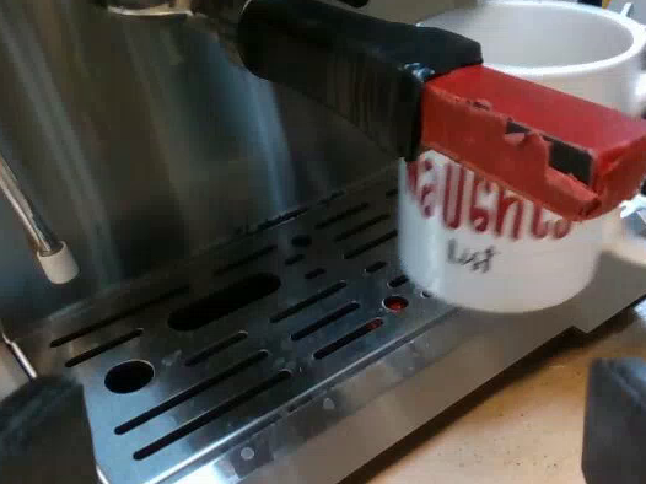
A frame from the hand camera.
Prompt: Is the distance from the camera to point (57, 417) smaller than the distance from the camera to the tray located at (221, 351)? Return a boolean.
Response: true

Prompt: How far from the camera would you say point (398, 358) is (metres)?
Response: 0.301 metres

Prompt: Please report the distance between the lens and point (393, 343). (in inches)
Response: 12.0 inches

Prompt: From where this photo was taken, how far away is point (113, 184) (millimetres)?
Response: 318 millimetres

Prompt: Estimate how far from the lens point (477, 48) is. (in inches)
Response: 6.9 inches

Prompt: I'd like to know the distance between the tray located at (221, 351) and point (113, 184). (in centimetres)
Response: 8.6 centimetres

